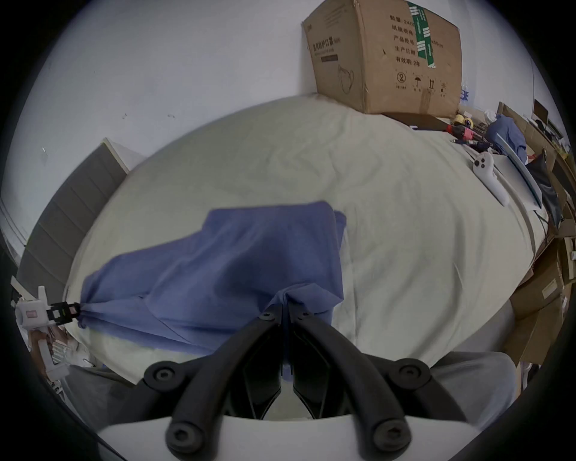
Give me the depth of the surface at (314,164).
296 millimeters.

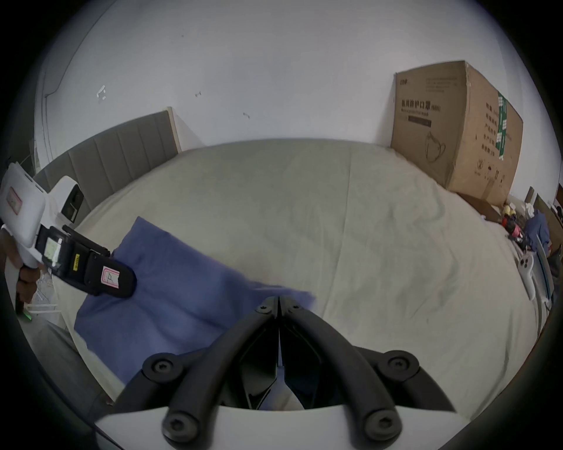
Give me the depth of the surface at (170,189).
456 millimeters.

